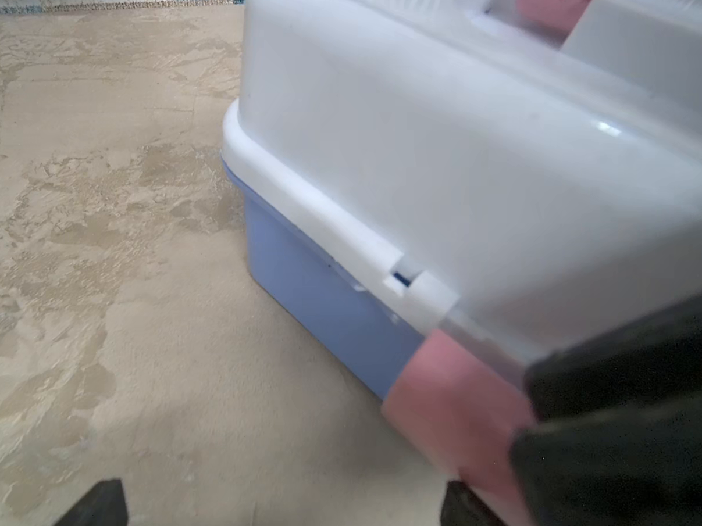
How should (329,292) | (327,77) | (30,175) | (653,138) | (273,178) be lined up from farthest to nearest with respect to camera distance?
(30,175), (329,292), (273,178), (327,77), (653,138)

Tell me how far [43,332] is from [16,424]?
0.134 ft

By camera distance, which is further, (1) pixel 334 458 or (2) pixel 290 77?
(1) pixel 334 458

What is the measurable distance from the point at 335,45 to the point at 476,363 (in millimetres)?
76

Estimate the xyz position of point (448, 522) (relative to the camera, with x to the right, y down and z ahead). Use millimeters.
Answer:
(22, 57, 95)

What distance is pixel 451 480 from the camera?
0.09 metres

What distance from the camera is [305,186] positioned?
0.412 feet

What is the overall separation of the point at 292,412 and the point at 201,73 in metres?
0.27

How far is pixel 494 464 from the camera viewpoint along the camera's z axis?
83 mm

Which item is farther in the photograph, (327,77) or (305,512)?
(305,512)

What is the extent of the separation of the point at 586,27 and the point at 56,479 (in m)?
0.22

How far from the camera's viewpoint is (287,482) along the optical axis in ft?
0.48

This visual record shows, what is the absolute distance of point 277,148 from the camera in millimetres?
128

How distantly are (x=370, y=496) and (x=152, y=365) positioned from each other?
105 mm

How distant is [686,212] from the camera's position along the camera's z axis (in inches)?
2.99

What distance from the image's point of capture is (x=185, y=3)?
41.9 centimetres

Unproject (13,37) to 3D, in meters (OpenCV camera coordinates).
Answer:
(-0.298, -0.188, 0.306)

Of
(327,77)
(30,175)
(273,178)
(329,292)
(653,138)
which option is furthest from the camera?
(30,175)

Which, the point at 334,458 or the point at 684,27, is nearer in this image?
the point at 684,27

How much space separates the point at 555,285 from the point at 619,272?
1.2cm

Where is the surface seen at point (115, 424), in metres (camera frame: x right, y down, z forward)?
(-0.097, 0.062, 0.144)

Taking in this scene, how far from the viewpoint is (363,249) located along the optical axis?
0.12 m

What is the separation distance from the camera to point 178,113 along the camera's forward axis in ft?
0.91
